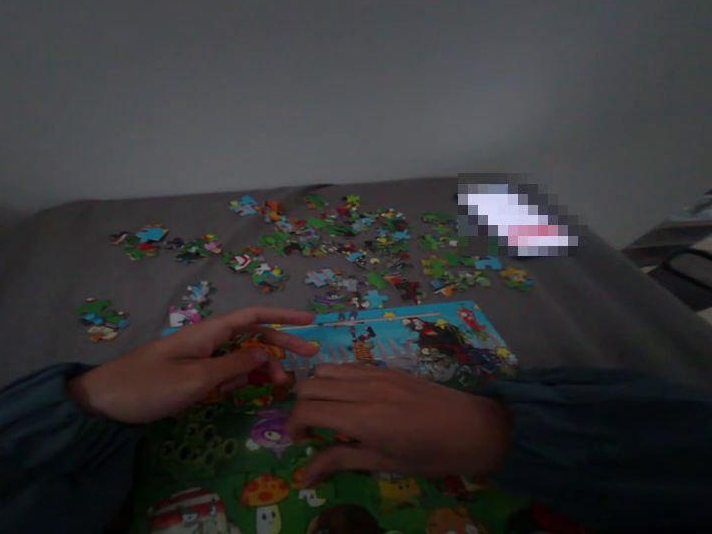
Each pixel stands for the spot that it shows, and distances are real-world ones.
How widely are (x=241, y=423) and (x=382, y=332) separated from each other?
153 millimetres

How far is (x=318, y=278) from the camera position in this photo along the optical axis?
33.5 cm

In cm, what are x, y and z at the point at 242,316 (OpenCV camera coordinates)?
(-7.5, 4.3, 19.7)

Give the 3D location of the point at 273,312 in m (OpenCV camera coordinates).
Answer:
(-0.057, 0.042, 0.211)

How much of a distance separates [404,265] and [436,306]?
7.4 cm

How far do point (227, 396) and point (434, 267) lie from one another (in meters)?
0.270

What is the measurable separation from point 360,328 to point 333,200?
25.1 cm

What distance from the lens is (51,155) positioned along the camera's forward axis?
39.6 cm

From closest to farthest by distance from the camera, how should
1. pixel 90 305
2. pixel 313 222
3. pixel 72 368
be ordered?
pixel 72 368, pixel 90 305, pixel 313 222

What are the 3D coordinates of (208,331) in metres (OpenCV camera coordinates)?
(-0.088, 0.051, 0.175)

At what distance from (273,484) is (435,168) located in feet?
1.750

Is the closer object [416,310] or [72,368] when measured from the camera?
[72,368]

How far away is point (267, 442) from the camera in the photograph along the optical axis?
19.8 cm

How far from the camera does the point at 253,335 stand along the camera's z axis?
21.2 centimetres

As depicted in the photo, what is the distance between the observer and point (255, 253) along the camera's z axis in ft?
1.155

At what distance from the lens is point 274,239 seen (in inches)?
14.73

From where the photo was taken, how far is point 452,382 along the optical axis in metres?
0.263

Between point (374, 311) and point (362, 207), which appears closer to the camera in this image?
point (374, 311)

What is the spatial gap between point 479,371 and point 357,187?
352mm

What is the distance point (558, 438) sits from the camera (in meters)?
0.169

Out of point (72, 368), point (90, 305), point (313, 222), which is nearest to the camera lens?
point (72, 368)

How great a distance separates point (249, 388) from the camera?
22.9 centimetres

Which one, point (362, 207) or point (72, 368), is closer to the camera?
point (72, 368)
